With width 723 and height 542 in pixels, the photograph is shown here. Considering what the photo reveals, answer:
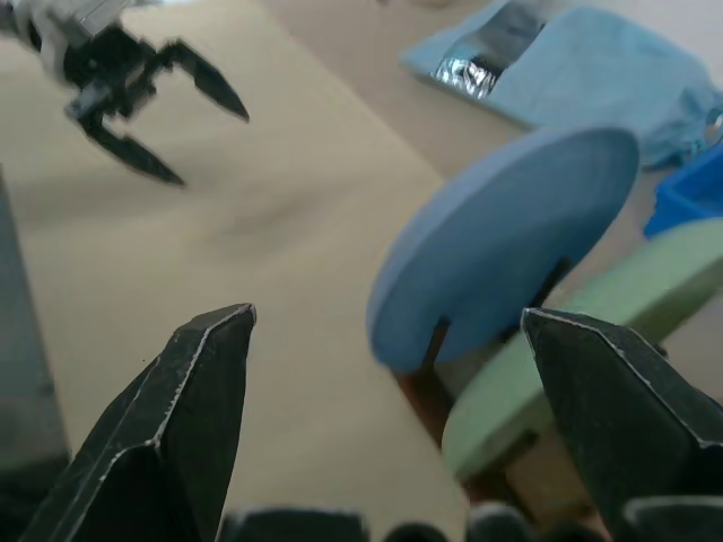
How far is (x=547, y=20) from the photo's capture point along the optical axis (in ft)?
1.739

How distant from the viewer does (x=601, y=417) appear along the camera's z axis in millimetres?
73

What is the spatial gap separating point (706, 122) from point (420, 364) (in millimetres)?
426

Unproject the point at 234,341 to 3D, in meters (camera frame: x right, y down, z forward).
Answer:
(-0.023, 0.014, 0.086)

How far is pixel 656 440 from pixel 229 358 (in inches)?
2.74

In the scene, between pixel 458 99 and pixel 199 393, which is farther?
pixel 458 99

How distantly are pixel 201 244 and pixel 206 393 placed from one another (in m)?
0.310

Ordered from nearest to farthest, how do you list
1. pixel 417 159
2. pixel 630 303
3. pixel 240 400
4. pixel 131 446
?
pixel 131 446 → pixel 240 400 → pixel 630 303 → pixel 417 159

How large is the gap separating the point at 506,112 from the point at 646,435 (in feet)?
1.601

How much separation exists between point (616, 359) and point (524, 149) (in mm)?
128

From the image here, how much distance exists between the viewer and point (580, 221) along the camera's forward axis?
0.245 meters

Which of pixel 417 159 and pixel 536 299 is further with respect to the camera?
pixel 417 159

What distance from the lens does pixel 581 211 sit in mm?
238

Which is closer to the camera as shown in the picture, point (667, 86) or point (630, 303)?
point (630, 303)

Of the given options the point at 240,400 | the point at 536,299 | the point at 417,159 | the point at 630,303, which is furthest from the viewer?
the point at 417,159

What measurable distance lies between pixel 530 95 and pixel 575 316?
0.466 m

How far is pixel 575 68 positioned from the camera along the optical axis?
486 millimetres

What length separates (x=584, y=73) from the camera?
481 millimetres

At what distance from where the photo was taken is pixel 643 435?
2.55 inches

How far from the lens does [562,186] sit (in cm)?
20.9

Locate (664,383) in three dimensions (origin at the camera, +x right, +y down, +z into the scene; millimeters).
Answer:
(46, 17, 65)

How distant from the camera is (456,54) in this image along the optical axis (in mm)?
517

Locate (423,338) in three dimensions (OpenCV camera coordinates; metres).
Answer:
(0.039, 0.039, 0.257)
